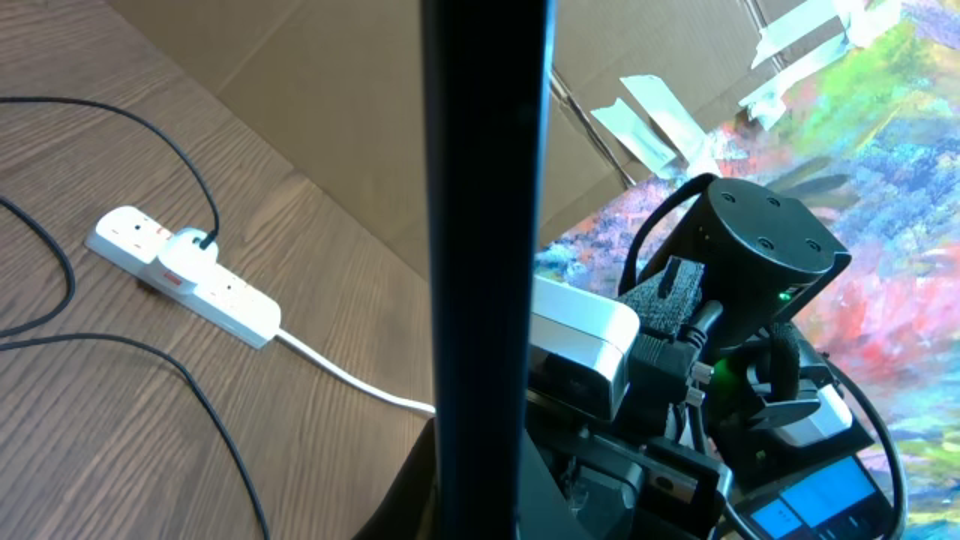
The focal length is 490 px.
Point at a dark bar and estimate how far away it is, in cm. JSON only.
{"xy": [488, 38], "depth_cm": 4.1}
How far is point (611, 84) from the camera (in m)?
0.815
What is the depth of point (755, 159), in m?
0.908
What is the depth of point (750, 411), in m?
0.259
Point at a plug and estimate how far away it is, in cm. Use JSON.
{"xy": [177, 270], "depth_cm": 48.1}
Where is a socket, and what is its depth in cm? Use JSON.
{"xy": [128, 237], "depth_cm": 48.6}
